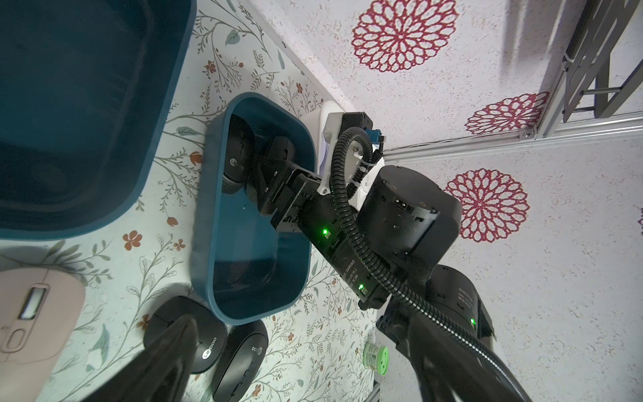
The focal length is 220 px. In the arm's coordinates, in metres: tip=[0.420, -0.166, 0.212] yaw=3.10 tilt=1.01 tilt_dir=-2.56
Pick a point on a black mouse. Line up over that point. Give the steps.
Black mouse: at (206, 357)
Going straight down, the gripper lands at: (140, 261)
Offset right in the image ≈ -0.036 m (measured in the arm's xy plane; from this camera angle, the point appears right of the landing spot)
Offset up in the image ≈ 0.000 m
Image right, in the arm's axes = (cos(yaw), sin(yaw)) = (cos(3.10), sin(3.10)) = (-0.999, 0.042)
Image up, in the arm's axes = (-sin(yaw), cos(yaw)) = (-0.042, -0.999)
Move = offset right · image right + offset up · image up = -0.036 · (-0.999, 0.042) + 0.000 · (-0.042, -0.999) = (0.036, -0.002) m
Target = tip + move = (0.420, -0.166) + (0.036, -0.002) = (0.456, -0.168) m
Length of the move = √(0.036² + (-0.002)²) = 0.036 m
Lined up before moving (within 0.02 m)? 0.036 ≥ 0.02, so no
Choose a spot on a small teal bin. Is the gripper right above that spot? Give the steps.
Small teal bin: at (248, 263)
Going straight down, the gripper lands at: (140, 261)
Offset right in the image ≈ 0.131 m
Offset up in the image ≈ -0.024 m
Image right, in the arm's axes = (cos(yaw), sin(yaw)) = (cos(3.10), sin(3.10)) = (-0.999, 0.042)
Image up, in the arm's axes = (-sin(yaw), cos(yaw)) = (-0.042, -0.999)
Move = offset right · image right + offset up · image up = 0.131 · (-0.999, 0.042) + (-0.024) · (-0.042, -0.999) = (-0.130, 0.029) m
Target = tip + move = (0.420, -0.166) + (-0.130, 0.029) = (0.290, -0.137) m
Length of the move = √((-0.130)² + 0.029²) = 0.133 m
Lined up (within 0.02 m)? 0.133 ≥ 0.02, so no
